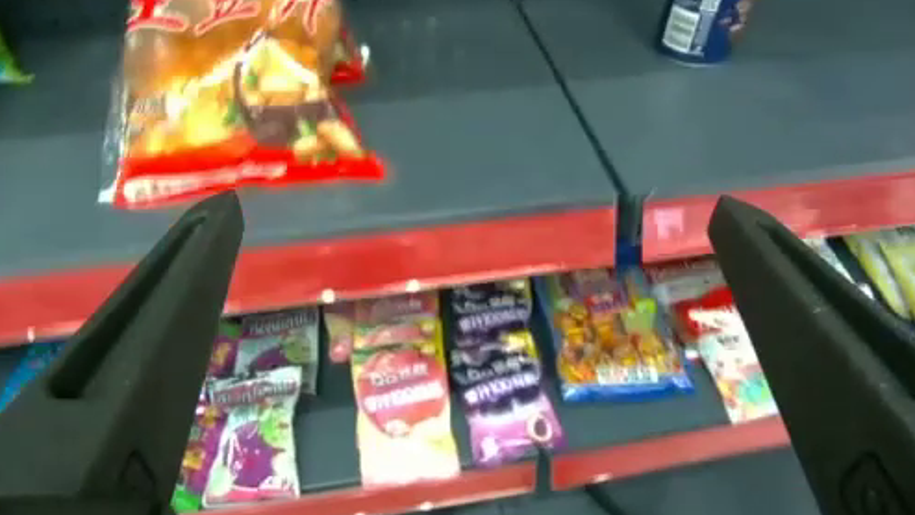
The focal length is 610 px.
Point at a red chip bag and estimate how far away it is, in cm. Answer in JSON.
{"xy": [230, 56], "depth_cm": 38.2}
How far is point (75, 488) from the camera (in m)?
0.067
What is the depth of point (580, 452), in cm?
69.5
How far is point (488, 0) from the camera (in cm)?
58.6
